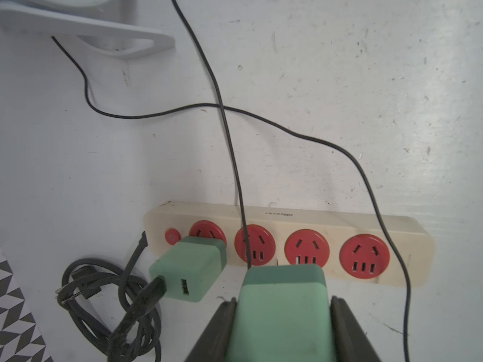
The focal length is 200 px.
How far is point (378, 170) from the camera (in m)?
0.167
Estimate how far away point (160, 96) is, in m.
0.190
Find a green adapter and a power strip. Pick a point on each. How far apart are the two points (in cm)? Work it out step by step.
Green adapter: pixel (190, 267), depth ≈ 14.0 cm
Power strip: pixel (337, 240), depth ≈ 15.9 cm
Offset across the image ≈ 10.9 cm
Depth offset = 15.9 − 14.0 = 1.9 cm
Straight-line distance = √(offset across the image² + depth offset²) = √(10.9² + 1.9²) = 11.1 cm
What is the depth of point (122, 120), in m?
0.206
